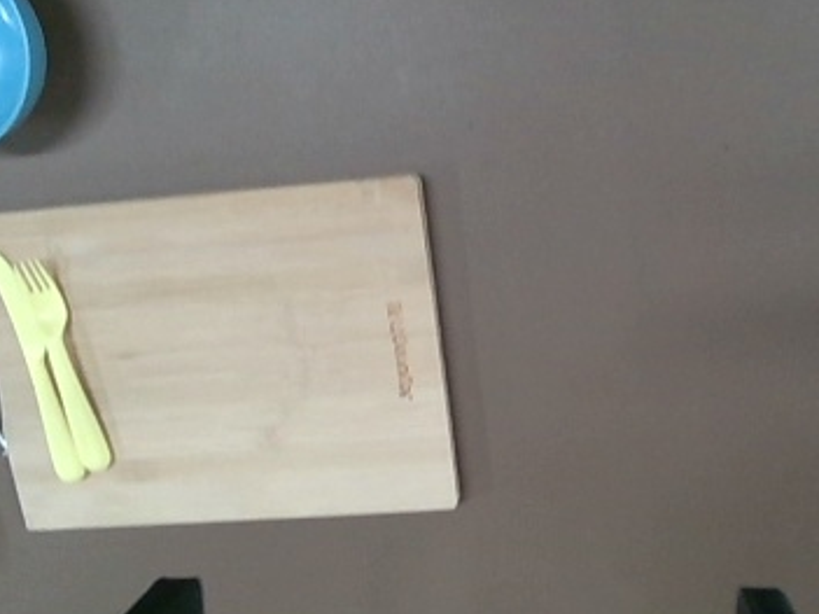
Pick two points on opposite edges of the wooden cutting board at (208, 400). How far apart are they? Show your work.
True size ≈ 23.7 cm
Opposite edges: (190, 196), (219, 519)
Size in the image = √((219 − 190)² + (519 − 196)²) = 324 px
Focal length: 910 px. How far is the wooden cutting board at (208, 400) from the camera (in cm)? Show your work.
Depth = focal length × true size / size in the image = 910 × 23.7 / 324 = 66.6 cm
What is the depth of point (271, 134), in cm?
60.5
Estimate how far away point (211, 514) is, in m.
0.66
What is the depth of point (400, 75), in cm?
59.1
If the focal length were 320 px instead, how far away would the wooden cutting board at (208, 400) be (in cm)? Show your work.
Depth = focal length × true size / size in the image = 320 × 23.7 / 324 = 23.4 cm
